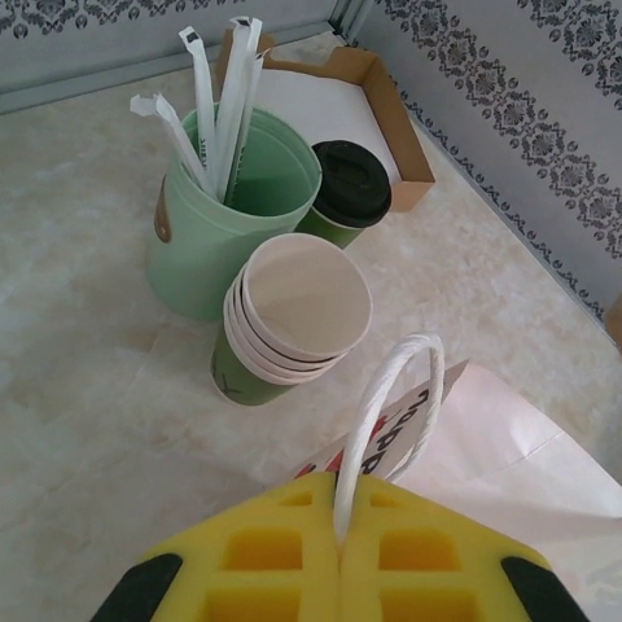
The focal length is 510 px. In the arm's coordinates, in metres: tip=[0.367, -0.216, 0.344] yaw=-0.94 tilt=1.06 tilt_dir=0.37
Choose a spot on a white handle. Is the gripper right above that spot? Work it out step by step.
White handle: pixel (355, 454)
Spot straight below the gripper: (137, 588)
Error right in the image: about -0.004 m
Error up in the image: about 0.004 m
Image right, in the arm's axes = (cos(yaw), sin(yaw)) = (cos(-0.94), sin(-0.94)) = (0.590, -0.808)
Image up, in the arm's axes = (-sin(yaw), cos(yaw)) = (0.808, 0.590)
Move = error right * image right + error up * image up = -0.004 * (0.590, -0.808) + 0.004 * (0.808, 0.590) = (0.001, 0.006) m
Target = tip + move = (0.367, -0.216) + (0.001, 0.006) = (0.368, -0.210) m
Length of the move = sqrt(0.001^2 + 0.006^2) = 0.006 m
Lined up (within 0.02 m)? 0.006 < 0.02, so yes
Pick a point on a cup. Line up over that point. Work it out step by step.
Cup: pixel (204, 240)
Spot straight below the gripper: (137, 588)
Error right in the image: about -0.012 m (measured parallel to the ground, though from here the point appears right of the landing spot)
Error up in the image: about 0.211 m
Image right, in the arm's axes = (cos(yaw), sin(yaw)) = (cos(-0.94), sin(-0.94)) = (0.590, -0.808)
Image up, in the arm's axes = (-sin(yaw), cos(yaw)) = (0.808, 0.590)
Move = error right * image right + error up * image up = -0.012 * (0.590, -0.808) + 0.211 * (0.808, 0.590) = (0.163, 0.134) m
Target = tip + move = (0.367, -0.216) + (0.163, 0.134) = (0.530, -0.082) m
Length of the move = sqrt(0.163^2 + 0.134^2) = 0.211 m
Already lined up (within 0.02 m)? 0.211 >= 0.02, so no
